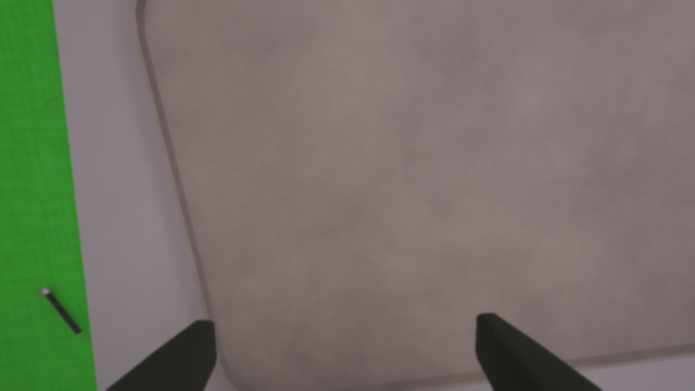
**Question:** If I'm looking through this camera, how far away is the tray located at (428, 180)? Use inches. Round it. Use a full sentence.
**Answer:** The tray located at (428, 180) appears at a camera distance of 8 inches.

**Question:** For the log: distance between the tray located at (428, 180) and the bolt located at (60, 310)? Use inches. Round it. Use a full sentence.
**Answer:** A string stretched from the tray located at (428, 180) to the bolt located at (60, 310) would measure 8 inches.

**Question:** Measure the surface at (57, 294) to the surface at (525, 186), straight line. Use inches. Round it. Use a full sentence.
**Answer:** The distance of the surface at (57, 294) from the surface at (525, 186) is about 10 inches.

